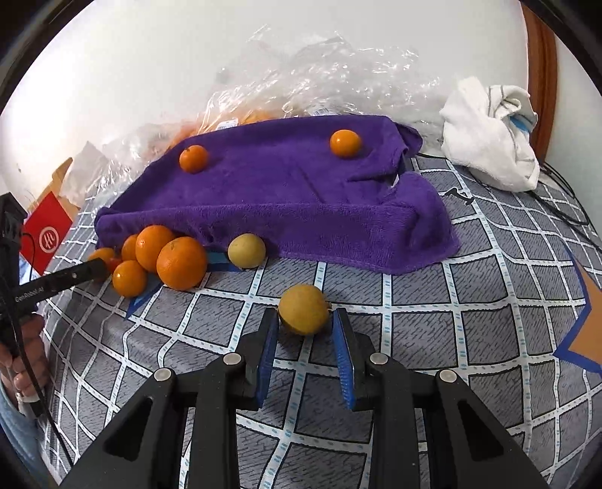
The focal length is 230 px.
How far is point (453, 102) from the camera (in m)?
0.208
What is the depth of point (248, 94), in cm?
34.7
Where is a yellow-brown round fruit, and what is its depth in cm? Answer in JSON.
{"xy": [303, 309], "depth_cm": 11.5}
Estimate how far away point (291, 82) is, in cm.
32.9
